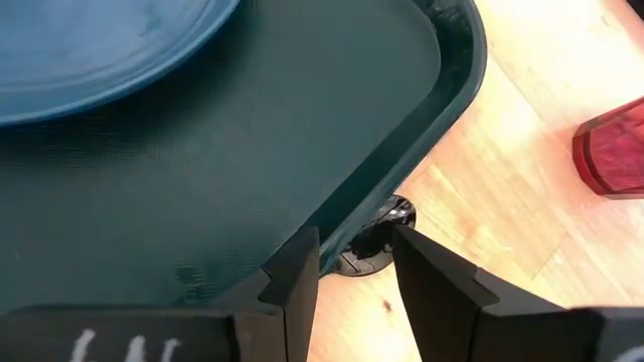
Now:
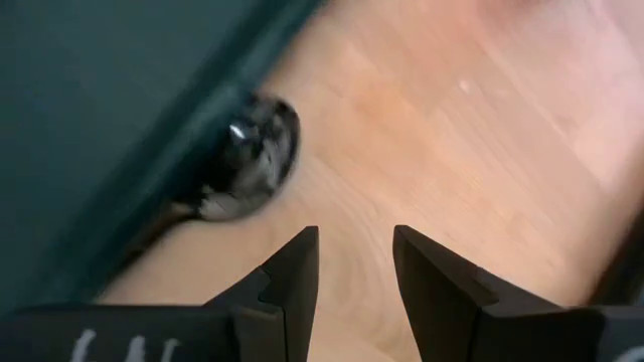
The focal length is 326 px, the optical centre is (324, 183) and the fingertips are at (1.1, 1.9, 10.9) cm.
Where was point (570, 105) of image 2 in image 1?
[636, 280]
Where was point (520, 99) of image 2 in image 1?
[597, 271]
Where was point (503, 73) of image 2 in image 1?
[584, 249]
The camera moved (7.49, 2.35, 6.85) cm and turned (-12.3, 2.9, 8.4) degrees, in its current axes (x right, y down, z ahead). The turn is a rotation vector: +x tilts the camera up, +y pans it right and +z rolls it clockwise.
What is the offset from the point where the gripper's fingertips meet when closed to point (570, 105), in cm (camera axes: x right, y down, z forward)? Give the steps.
Match in image 1: (636, 280)
Lens distortion: small
Without the rotation = (636, 280) rotated by (12.3, -2.9, -8.4) degrees = (604, 163)
Disparity in y = 163 - 105 = 58 px
Pixels from centre = 163 - 183 = -20 px
Depth = (focal length * move down - pixels from centre * move ahead) / disparity = (326 * 2.35 - (-20) * 6.85) / 58 = (766.1 - (-137)) / 58 = 903.1 / 58 = 15.6 cm
Right of the camera = (x - centre x) * depth / focal length = (570 - 324) * 15.6 / 326 = 11.8 cm
Down from the camera = (y - centre y) * depth / focal length = (105 - 183) * 15.6 / 326 = -3.7 cm
From the fingertips = (right, down, depth) - fingertips = (11.8, -3.7, 15.6) - (1.1, 1.9, 10.9) = (10.7, -5.6, 4.7) cm
Would closing now pinch that exact spot? no
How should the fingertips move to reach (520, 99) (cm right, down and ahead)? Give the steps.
Match in image 1: (597, 271)
Lens distortion: small
Without the rotation = (597, 271) rotated by (12.3, -2.9, -8.4) degrees = (569, 160)
Disparity in y = 160 - 99 = 61 px
Pixels from centre = 160 - 183 = -23 px
Depth = (focal length * move down - pixels from centre * move ahead) / disparity = (326 * 2.35 - (-23) * 6.85) / 61 = (766.1 - (-157.55)) / 61 = 923.65 / 61 = 15.1 cm
Right of the camera = (x - centre x) * depth / focal length = (520 - 324) * 15.1 / 326 = 9.1 cm
Down from the camera = (y - centre y) * depth / focal length = (99 - 183) * 15.1 / 326 = -3.9 cm
From the fingertips = (right, down, depth) - fingertips = (9.1, -3.9, 15.1) - (1.1, 1.9, 10.9) = (8.0, -5.8, 4.2) cm
Would closing now pinch that exact spot? no
